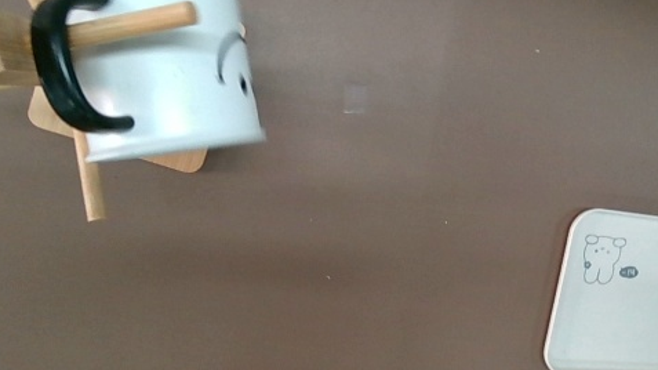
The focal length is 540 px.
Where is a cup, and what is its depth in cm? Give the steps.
Pixel: (171, 91)
Endpoints: (39, 76), (246, 48)
Span in the image = √((246 - 39)² + (76 - 48)²) = 209 px
Physical span ≈ 9.6 cm
Depth = focal length · physical span / span in the image = 540 · 9.6 / 209 = 24.8 cm
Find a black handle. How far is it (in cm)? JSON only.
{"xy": [71, 105], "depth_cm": 22.2}
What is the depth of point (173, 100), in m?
0.252
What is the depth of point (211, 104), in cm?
25.9
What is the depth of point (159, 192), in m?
0.537
